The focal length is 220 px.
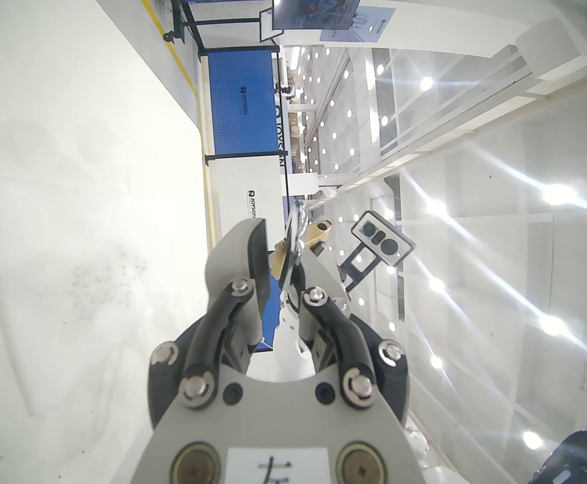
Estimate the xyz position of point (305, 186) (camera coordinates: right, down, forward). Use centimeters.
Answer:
(71.9, -194.0, 764.0)

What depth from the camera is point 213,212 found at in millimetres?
3217

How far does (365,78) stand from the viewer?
20.957 ft

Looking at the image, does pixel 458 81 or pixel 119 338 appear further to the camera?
pixel 458 81

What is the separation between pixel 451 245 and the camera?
18.368ft

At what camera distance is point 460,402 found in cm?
545.4

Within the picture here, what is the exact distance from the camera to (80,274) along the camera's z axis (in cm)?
22.1

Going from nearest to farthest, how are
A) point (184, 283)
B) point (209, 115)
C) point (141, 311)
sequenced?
point (141, 311), point (184, 283), point (209, 115)

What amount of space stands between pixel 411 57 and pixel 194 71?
5.89 metres

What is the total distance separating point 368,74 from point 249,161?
5.84 metres

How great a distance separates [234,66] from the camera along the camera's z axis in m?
2.85

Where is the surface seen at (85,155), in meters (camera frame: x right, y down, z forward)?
(-0.224, -0.098, 0.232)

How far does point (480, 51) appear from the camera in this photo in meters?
2.94

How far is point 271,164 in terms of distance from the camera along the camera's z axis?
312.7 centimetres

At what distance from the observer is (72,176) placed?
21.5 cm

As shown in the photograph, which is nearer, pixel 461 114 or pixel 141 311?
pixel 141 311

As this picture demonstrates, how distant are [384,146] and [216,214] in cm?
562.7

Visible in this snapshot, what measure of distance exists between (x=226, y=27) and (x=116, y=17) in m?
1.77

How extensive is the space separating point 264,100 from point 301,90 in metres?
6.02

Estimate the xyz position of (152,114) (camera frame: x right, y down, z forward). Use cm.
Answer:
(-24.0, -23.2, 38.4)

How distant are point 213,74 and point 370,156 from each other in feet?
17.50

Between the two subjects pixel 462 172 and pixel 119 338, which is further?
pixel 462 172

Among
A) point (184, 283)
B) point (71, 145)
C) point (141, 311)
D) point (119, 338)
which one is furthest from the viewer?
point (184, 283)
